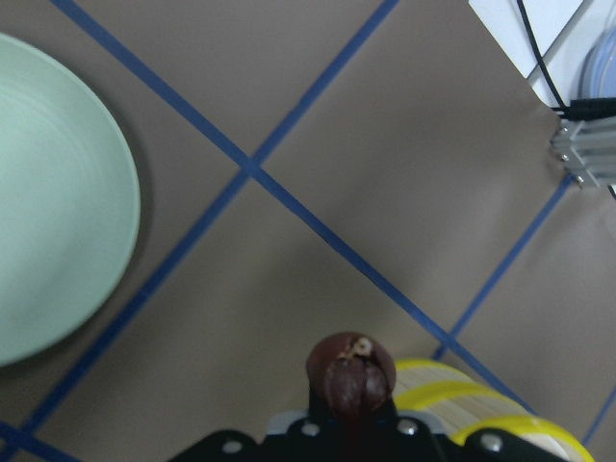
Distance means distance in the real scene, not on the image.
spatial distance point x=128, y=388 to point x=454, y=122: 34 cm
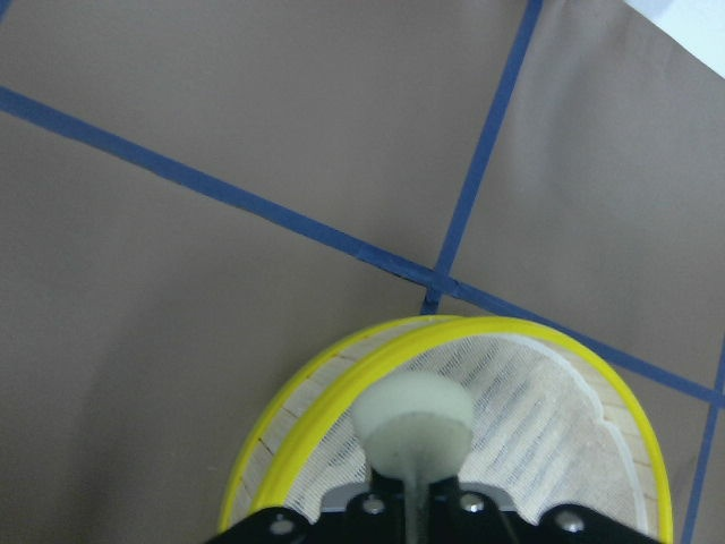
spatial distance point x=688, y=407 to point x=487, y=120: 25 cm
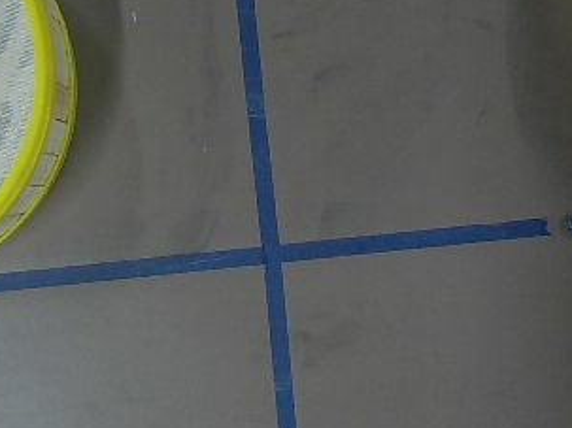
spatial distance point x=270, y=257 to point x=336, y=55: 12 cm
